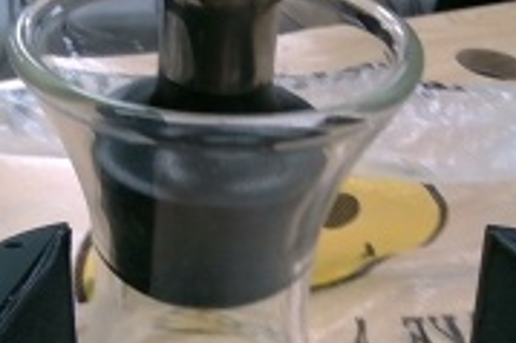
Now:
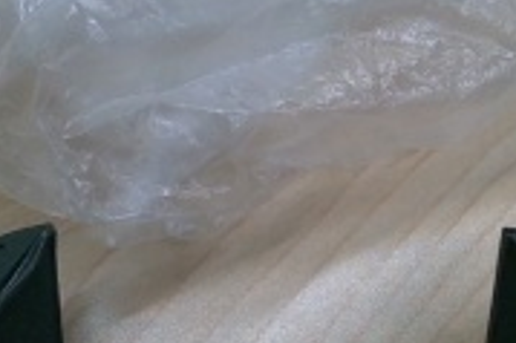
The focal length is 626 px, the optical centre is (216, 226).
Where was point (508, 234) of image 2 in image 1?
on the gripper
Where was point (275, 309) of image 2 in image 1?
out of view
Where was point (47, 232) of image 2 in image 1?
on the gripper
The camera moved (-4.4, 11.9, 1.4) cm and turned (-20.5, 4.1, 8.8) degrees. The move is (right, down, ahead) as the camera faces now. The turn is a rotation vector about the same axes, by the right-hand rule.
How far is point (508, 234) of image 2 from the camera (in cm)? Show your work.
In image 1: it moves with the camera, so can't triangulate
Estimated depth ≈ 8.7 cm
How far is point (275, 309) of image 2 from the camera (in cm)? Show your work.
In image 1: out of view, so can't triangulate
Estimated depth ≈ 11.1 cm
